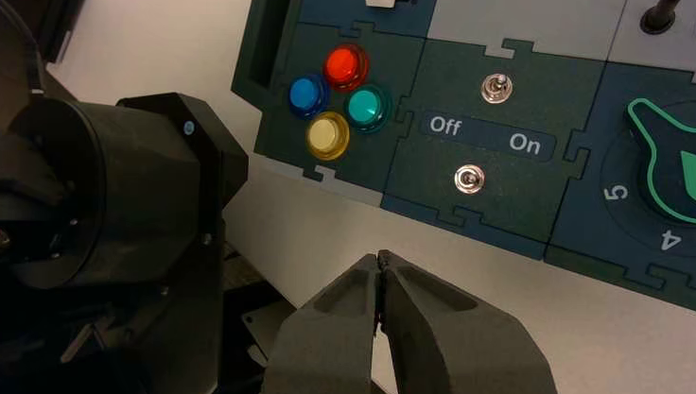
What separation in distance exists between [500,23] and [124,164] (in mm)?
236

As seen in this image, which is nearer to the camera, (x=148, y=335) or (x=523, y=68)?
(x=523, y=68)

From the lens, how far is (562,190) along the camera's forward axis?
207 mm

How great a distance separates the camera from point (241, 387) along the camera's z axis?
0.40m

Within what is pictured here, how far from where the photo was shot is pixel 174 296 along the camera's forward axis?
1.009ft

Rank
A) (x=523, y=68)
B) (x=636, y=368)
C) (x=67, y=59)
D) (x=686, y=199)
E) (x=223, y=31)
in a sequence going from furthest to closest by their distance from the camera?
(x=67, y=59)
(x=223, y=31)
(x=636, y=368)
(x=523, y=68)
(x=686, y=199)

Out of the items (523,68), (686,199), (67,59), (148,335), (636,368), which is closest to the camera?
(686,199)

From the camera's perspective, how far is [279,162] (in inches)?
11.46

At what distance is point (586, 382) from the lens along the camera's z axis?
10.85 inches

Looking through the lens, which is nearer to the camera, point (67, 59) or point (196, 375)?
point (196, 375)

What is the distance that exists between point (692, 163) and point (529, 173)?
0.227 ft

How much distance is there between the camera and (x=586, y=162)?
0.20 metres

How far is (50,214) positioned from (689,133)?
0.33 metres

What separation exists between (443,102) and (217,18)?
323 millimetres

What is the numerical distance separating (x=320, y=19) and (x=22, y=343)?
30.0 cm

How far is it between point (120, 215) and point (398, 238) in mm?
207

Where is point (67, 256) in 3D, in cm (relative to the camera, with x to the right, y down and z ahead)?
(-16.7, 3.5, 23.9)

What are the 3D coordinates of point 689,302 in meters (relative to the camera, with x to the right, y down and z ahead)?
(0.158, 0.049, 0.182)

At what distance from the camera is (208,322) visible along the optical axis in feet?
0.96

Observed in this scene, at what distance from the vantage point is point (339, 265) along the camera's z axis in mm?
368

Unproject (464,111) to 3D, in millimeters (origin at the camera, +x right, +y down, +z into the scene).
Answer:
(67, -50, 230)

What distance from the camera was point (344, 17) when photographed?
0.27 metres

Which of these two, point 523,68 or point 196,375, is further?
point 196,375
